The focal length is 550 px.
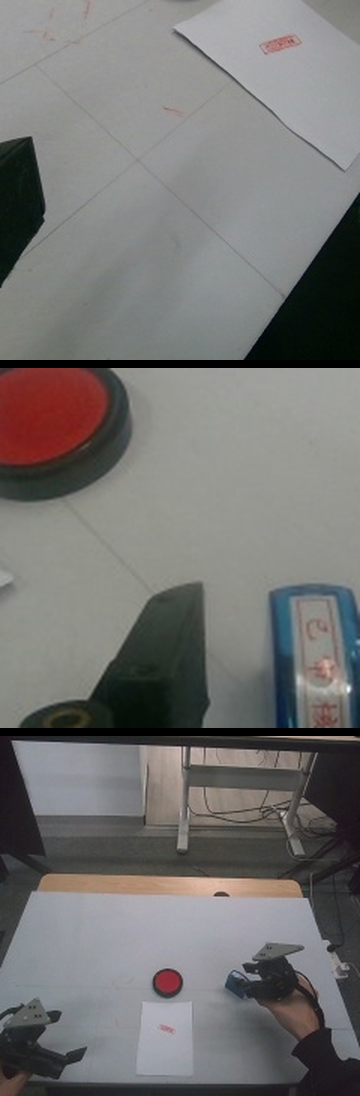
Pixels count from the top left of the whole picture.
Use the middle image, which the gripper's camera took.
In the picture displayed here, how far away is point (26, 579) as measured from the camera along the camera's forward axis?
0.645 ft

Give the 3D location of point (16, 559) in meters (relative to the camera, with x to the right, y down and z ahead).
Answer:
(-0.055, 0.005, 0.202)

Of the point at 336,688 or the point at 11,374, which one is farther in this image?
the point at 11,374

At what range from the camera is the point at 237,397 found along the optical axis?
0.235 meters

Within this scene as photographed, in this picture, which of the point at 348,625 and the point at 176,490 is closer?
the point at 348,625

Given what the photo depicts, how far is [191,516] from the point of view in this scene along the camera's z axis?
202 millimetres

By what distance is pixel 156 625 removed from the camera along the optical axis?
0.293ft

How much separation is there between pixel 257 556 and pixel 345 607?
7.7cm

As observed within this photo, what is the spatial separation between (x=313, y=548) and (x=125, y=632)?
0.069m

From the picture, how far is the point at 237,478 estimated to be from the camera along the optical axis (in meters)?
0.210

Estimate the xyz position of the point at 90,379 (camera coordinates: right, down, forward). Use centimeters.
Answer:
(-3.4, -6.6, 23.1)

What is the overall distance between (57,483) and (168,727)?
15.0cm

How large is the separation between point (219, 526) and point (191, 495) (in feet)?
0.058

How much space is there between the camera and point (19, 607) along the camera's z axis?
0.190 meters

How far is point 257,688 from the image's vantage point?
0.535 ft

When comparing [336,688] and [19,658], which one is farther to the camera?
[19,658]

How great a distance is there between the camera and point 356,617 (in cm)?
11.2
